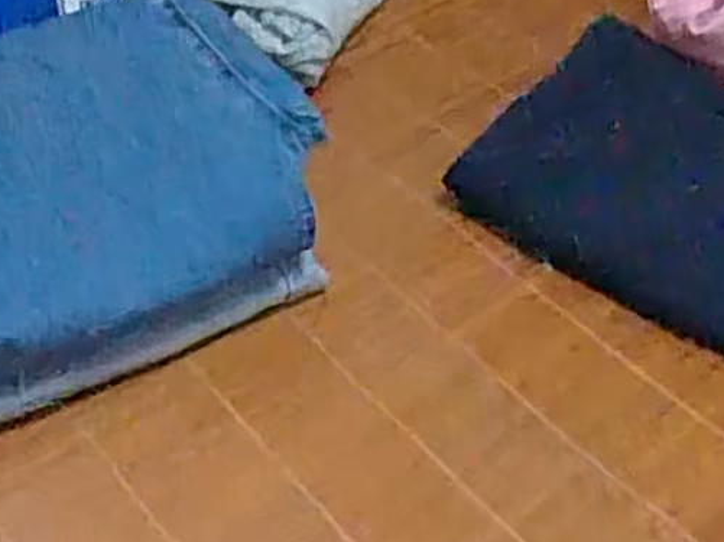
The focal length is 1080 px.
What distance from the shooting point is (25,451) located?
0.61 metres

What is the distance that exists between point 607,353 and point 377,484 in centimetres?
17.1

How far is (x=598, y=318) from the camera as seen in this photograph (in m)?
0.71

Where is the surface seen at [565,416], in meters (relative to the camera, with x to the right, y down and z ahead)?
(0.116, 0.082, 0.654)

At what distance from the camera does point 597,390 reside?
668mm

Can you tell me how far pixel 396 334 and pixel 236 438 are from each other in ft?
0.40

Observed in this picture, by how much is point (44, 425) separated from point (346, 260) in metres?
0.22

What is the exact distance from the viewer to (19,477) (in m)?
0.59

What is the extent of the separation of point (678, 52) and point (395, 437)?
35.7 cm

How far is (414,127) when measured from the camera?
2.700 feet

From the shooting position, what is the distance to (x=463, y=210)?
2.476 feet

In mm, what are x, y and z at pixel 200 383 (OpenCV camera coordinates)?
(-97, 66, 648)

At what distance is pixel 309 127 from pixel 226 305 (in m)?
0.12

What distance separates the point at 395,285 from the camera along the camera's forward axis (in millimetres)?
708

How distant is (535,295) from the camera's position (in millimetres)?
713

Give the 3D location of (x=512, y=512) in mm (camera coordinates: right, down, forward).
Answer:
(79, 128, 613)

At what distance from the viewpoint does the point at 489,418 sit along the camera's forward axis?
25.72 inches

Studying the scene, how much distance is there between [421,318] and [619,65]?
238 millimetres
